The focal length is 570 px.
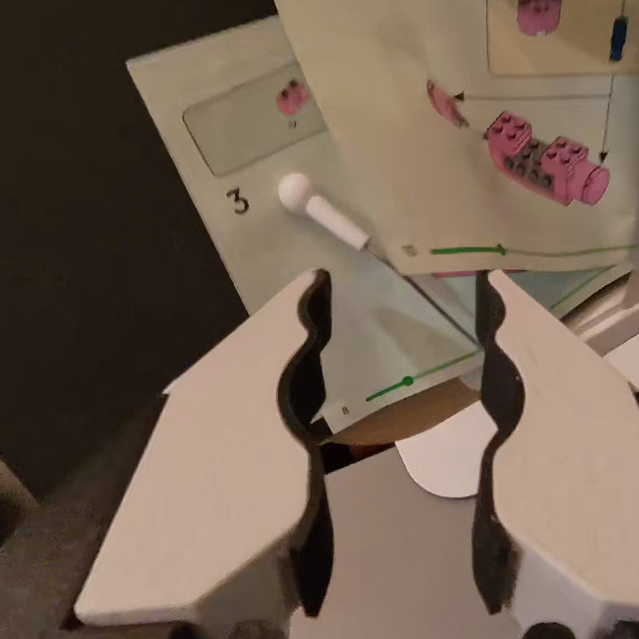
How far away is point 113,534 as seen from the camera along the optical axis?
0.075 meters

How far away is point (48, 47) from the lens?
13.2 cm

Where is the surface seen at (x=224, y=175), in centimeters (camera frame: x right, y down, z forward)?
(-2.1, -3.5, 14.7)

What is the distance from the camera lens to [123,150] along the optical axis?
0.461 feet

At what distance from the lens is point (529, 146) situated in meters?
0.156

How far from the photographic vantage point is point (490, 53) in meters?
0.150

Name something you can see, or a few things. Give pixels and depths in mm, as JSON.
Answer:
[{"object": "page", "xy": [468, 100], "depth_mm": 151}]

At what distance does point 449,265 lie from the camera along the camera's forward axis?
152 mm

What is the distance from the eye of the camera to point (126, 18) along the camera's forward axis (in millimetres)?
133

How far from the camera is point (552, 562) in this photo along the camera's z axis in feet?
0.206
